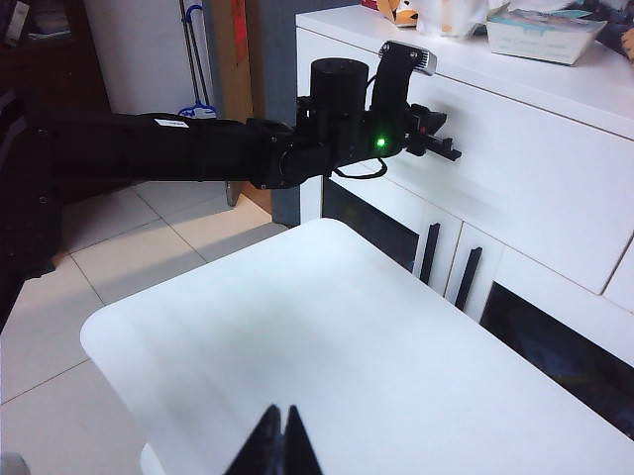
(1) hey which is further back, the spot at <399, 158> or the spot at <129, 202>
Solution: The spot at <129, 202> is farther.
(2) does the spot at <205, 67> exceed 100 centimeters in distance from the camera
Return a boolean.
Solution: true
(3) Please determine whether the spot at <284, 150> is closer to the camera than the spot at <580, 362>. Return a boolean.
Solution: true
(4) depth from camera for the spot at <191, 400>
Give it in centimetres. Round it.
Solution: The depth is 55 centimeters.
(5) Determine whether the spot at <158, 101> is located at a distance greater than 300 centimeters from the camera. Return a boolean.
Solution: false
